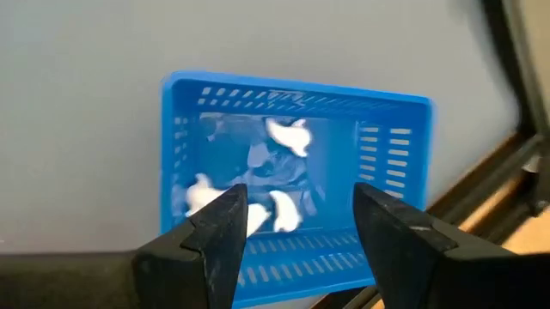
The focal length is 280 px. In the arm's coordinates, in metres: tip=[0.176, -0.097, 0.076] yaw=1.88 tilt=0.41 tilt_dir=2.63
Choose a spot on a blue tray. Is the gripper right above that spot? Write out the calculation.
Blue tray: pixel (172, 147)
Spot straight below the gripper: (249, 169)
Error right in the picture ~ -0.047 m
Error up in the picture ~ 0.019 m
Picture right, in the arm's axes = (cos(yaw), sin(yaw)) = (cos(1.88), sin(1.88)) = (-0.304, 0.953)
Picture up, in the arm's axes = (-sin(yaw), cos(yaw)) = (-0.953, -0.304)
Move = error right * picture right + error up * picture up = -0.047 * (-0.304, 0.953) + 0.019 * (-0.953, -0.304) = (-0.004, -0.051) m
Goal = tip + move = (0.176, -0.097) + (-0.004, -0.051) = (0.172, -0.148) m
Length of the move = sqrt((-0.004)**2 + (-0.051)**2) = 0.051 m
Lined up (within 0.02 m)? 0.051 >= 0.02, so no
